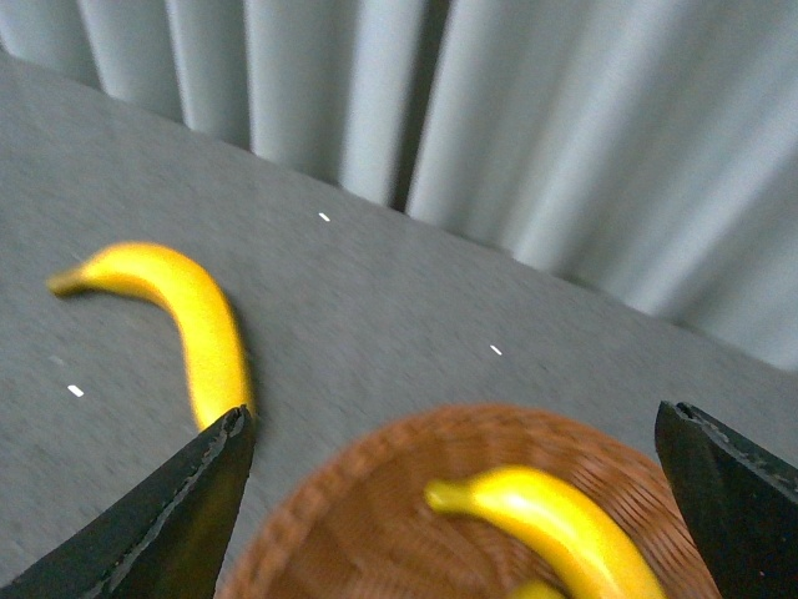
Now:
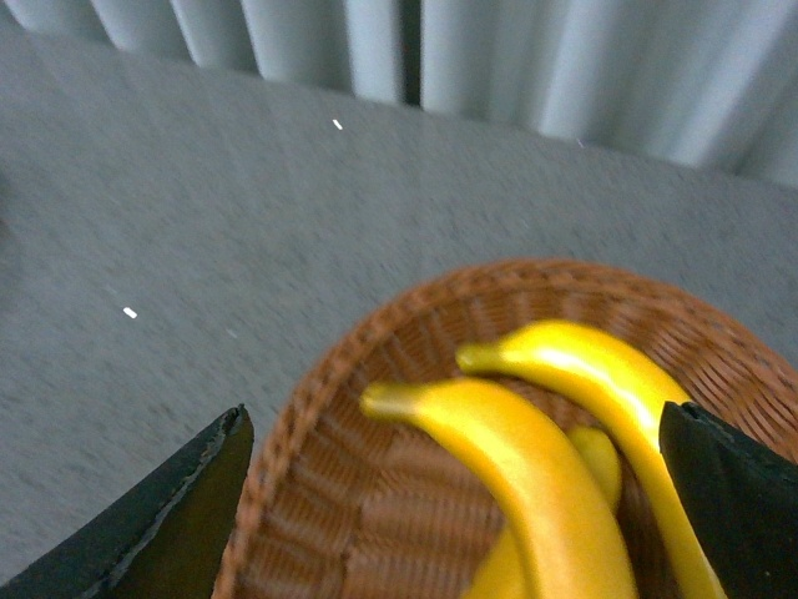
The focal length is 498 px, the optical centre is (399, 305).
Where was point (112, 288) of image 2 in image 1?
[59, 359]
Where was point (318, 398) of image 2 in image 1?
[287, 537]
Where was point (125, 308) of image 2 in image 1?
[70, 385]
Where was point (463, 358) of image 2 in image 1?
[433, 496]
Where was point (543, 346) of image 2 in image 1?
[513, 494]
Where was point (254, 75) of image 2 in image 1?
[246, 150]
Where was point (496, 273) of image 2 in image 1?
[477, 416]
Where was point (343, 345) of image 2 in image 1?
[321, 474]
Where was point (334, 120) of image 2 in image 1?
[321, 211]
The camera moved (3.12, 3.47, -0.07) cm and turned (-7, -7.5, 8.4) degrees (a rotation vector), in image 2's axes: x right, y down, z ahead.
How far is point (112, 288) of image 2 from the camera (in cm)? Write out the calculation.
Same point in image 1: (59, 359)
Lens distortion: small
With the camera's turn undone = (59, 359) rotated by (7, 7.5, -8.4) degrees = (156, 337)
Shift in y = 337 - 288 = 49 px
Pixels from centre = 337 - 305 = 32 px
Depth = (focal length × move down - pixels from centre × move ahead) / shift = (498 × 3.47 - 32 × (-0.07)) / 49 = (1728.06 - (-2.24)) / 49 = 1730.3 / 49 = 35.3 cm
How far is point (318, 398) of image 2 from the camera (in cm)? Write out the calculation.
Same point in image 1: (287, 537)
Lens distortion: small
With the camera's turn undone = (287, 537) rotated by (7, 7.5, -8.4) degrees = (386, 472)
Shift in y = 472 - 398 = 74 px
Pixels from centre = 472 - 305 = 167 px
Depth = (focal length × move down - pixels from centre × move ahead) / shift = (498 × 3.47 - 167 × (-0.07)) / 74 = (1728.06 - (-11.69)) / 74 = 1739.75 / 74 = 23.5 cm
